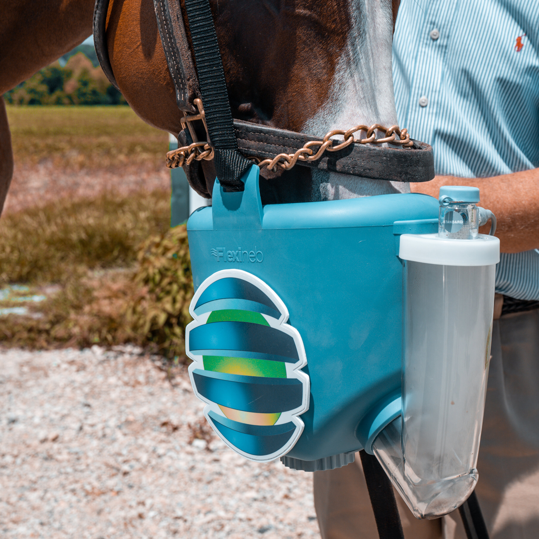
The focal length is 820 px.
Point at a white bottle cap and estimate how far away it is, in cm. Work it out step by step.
Pixel: (449, 250)
Endpoints: (399, 248), (499, 252)
Apparent size = sqrt((499 - 399)**2 + (252 - 248)**2) = 100 px
Real size ~ 8.0 cm
Distance from the camera = focal length * real size / apparent size = 820 * 8.0 / 100 = 65.6 cm
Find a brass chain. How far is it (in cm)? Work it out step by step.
Pixel: (300, 153)
Endpoints: (166, 162), (408, 136)
Apparent size = sqrt((408 - 166)**2 + (162 - 136)**2) = 243 px
Real size ~ 22.5 cm
Distance from the camera = focal length * real size / apparent size = 820 * 22.5 / 243 = 75.9 cm
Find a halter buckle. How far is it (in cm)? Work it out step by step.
Pixel: (194, 118)
Endpoints: (195, 141), (196, 97)
Apparent size = sqrt((196 - 195)**2 + (141 - 97)**2) = 44 px
Real size ~ 4.3 cm
Distance from the camera = focal length * real size / apparent size = 820 * 4.3 / 44 = 80.1 cm
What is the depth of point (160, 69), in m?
0.833
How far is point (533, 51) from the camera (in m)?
0.976
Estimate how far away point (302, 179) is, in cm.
79.3
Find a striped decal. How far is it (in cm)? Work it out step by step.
Pixel: (247, 365)
Endpoints: (223, 271), (271, 458)
Apparent size = sqrt((271 - 223)**2 + (458 - 271)**2) = 193 px
Real size ~ 18.0 cm
Distance from the camera = focal length * real size / apparent size = 820 * 18.0 / 193 = 76.5 cm
